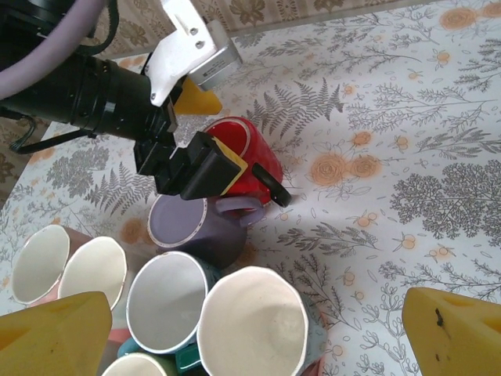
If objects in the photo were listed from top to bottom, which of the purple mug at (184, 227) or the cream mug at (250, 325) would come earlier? the purple mug
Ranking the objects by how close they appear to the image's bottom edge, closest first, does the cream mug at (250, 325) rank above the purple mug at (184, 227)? yes
